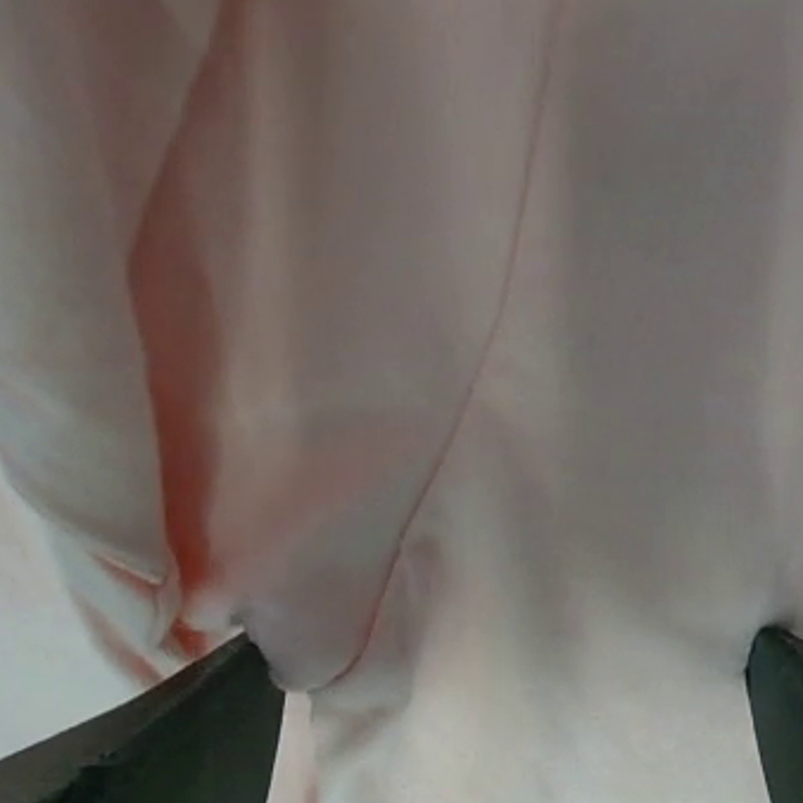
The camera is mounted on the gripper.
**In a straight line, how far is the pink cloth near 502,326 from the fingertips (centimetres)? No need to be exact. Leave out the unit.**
5

